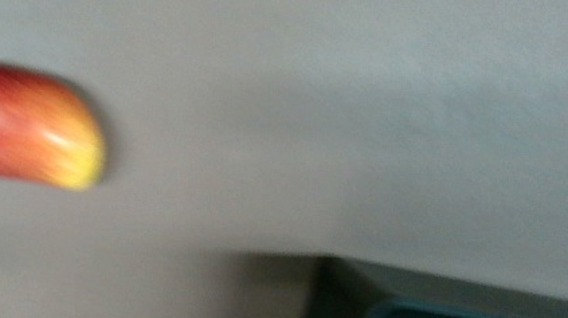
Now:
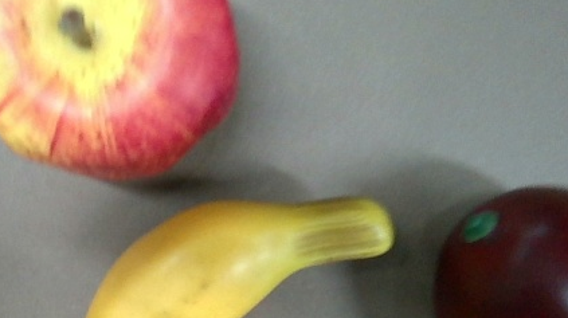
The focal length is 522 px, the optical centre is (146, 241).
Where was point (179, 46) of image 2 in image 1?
out of view
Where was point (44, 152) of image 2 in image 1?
out of view
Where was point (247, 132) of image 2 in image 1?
out of view
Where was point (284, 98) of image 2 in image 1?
out of view
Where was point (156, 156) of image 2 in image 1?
out of view
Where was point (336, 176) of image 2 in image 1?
out of view
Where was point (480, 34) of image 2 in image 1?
out of view
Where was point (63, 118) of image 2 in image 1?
out of view
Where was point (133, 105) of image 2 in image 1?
out of view
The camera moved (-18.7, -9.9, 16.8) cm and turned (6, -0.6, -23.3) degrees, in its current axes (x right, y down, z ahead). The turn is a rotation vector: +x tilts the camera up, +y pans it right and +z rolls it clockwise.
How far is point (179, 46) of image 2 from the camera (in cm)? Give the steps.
Match in image 1: out of view, so can't triangulate
Estimated depth ≈ 11.0 cm
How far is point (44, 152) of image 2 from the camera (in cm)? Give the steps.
Match in image 1: out of view, so can't triangulate
Estimated depth ≈ 12.1 cm
